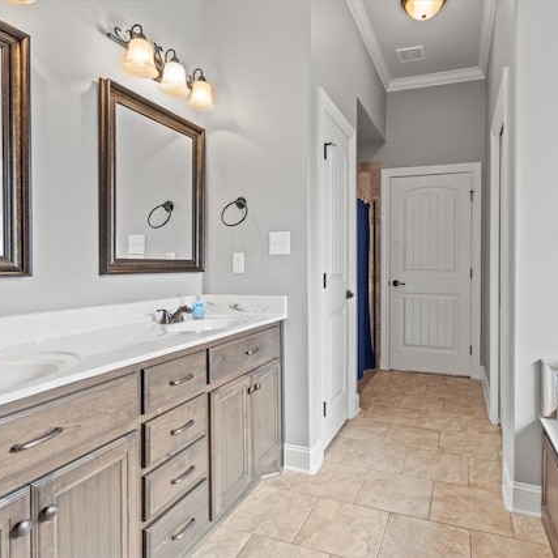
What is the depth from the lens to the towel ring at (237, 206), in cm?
237.9
